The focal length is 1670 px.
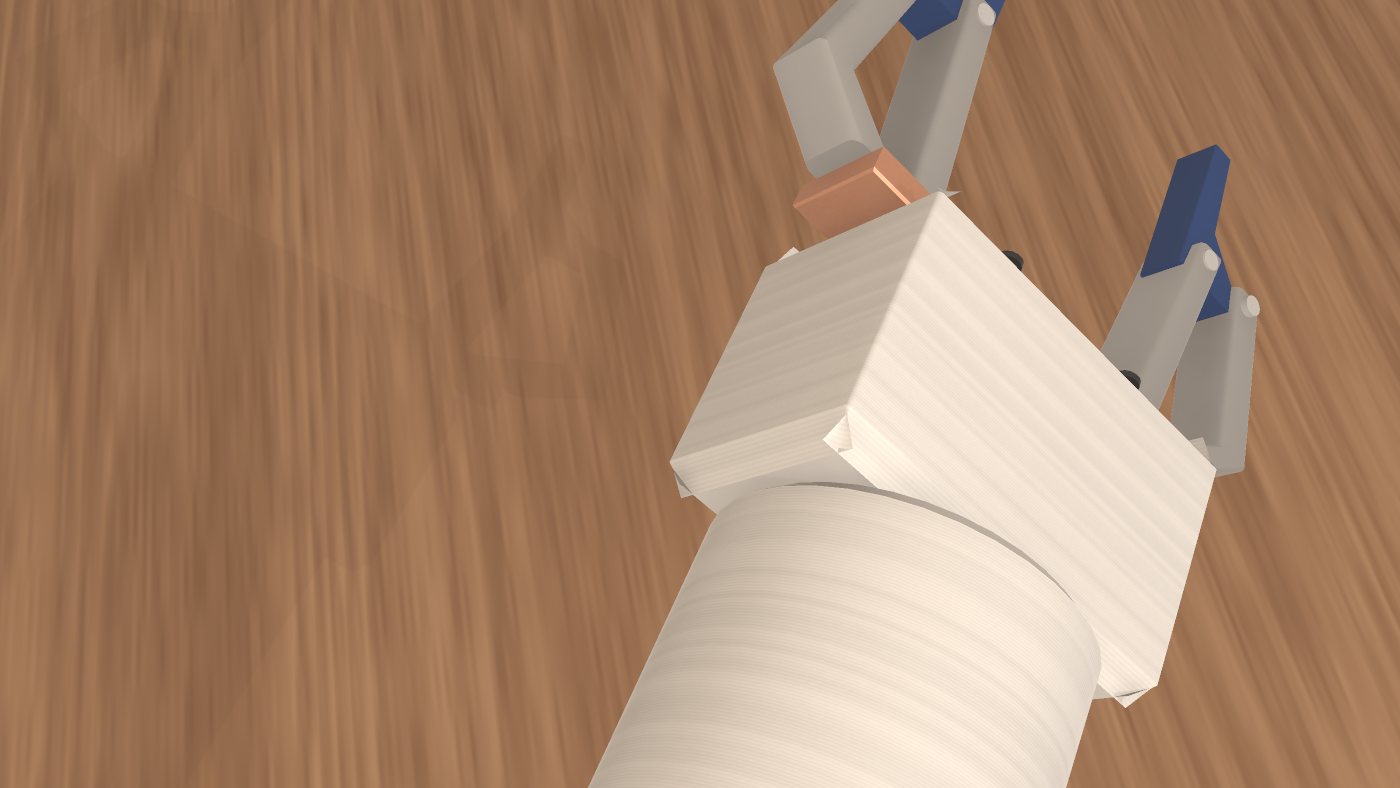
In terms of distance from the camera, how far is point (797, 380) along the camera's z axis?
26.9 centimetres

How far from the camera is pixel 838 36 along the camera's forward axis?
29.1 centimetres

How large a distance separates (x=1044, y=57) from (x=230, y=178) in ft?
1.02

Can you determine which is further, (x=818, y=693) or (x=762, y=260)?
(x=762, y=260)

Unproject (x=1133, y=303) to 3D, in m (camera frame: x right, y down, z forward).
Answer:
(0.090, -0.019, 0.346)

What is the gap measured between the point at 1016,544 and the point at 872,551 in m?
0.03

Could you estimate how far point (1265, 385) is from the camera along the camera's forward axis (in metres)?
0.56

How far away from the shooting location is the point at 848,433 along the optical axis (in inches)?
9.90

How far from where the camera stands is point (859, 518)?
25.1 centimetres

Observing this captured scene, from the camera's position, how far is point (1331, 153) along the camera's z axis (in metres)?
0.62

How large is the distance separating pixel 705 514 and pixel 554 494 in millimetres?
49

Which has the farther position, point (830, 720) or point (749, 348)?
point (749, 348)

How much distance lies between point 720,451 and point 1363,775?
0.30 m

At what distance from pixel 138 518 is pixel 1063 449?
0.35 m

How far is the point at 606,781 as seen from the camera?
9.59 inches

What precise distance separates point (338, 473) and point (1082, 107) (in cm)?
30.9

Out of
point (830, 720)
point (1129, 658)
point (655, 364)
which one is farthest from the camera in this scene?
point (655, 364)

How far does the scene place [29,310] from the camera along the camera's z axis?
0.58 m

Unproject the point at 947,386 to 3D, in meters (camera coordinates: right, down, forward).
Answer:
(0.039, -0.001, 0.265)

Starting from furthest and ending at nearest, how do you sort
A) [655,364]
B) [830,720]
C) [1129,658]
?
[655,364], [1129,658], [830,720]

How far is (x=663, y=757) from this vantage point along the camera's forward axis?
0.776 feet

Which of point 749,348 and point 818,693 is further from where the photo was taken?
point 749,348

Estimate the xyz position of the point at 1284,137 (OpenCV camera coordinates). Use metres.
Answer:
(0.219, -0.096, 0.625)
